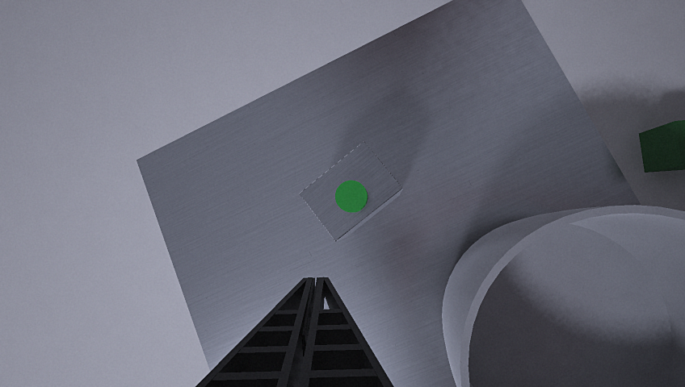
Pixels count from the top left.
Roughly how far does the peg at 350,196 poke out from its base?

Approx. 1.0 centimeters

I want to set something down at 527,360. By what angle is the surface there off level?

Approx. 0 deg

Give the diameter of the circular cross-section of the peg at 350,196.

Approx. 2.4 centimeters

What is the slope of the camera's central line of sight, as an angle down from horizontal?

Approx. 80 deg

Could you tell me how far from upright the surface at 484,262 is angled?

Approx. 1 deg

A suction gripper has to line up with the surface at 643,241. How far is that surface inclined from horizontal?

Approx. 85 deg

